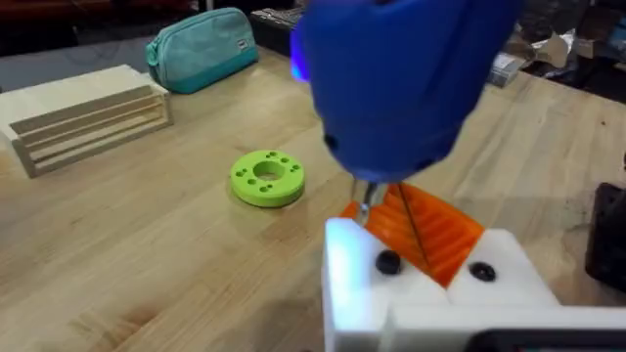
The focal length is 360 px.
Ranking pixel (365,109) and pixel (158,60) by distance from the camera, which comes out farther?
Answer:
pixel (158,60)
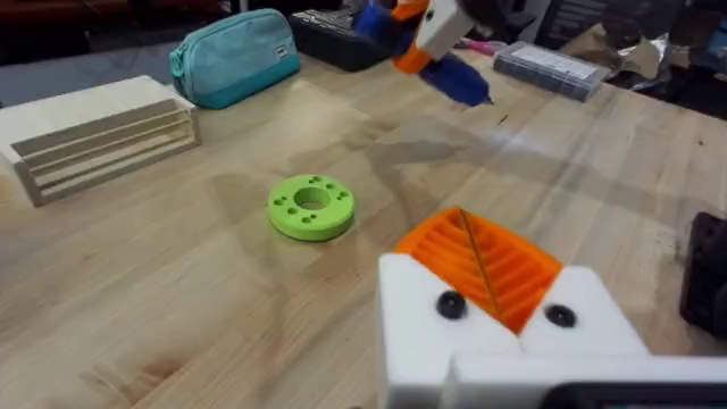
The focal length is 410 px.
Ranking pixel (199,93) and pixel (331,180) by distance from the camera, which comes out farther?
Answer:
pixel (199,93)
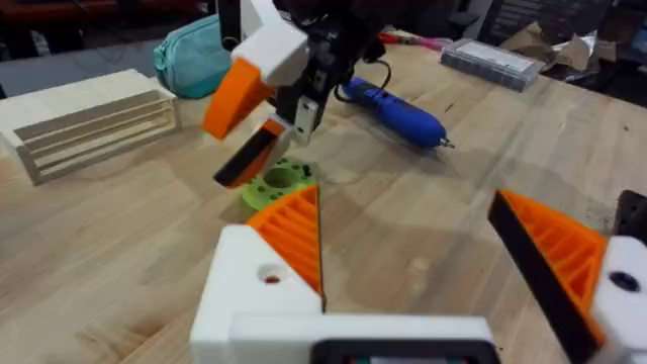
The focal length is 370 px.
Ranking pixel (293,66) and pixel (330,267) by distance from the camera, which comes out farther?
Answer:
pixel (330,267)
